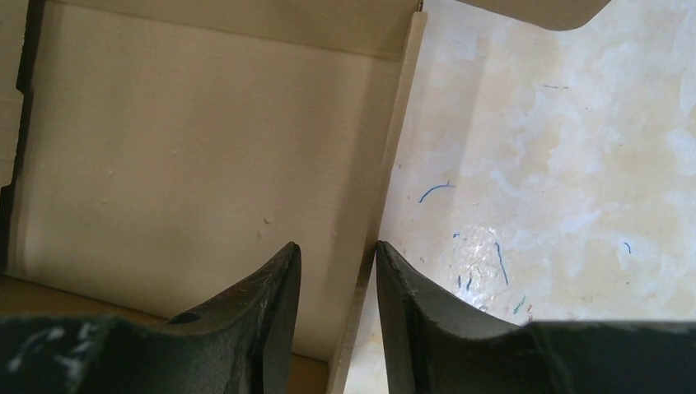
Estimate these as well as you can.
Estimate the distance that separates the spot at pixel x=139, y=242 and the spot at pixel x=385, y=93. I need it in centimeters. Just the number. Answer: 17.4
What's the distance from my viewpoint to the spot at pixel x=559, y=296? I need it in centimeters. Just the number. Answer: 19.4
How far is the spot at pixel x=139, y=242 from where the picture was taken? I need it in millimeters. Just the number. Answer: 218
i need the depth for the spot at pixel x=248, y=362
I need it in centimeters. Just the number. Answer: 6.5
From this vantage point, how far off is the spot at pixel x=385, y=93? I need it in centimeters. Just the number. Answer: 20.1
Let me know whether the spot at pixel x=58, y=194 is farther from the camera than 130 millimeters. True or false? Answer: True
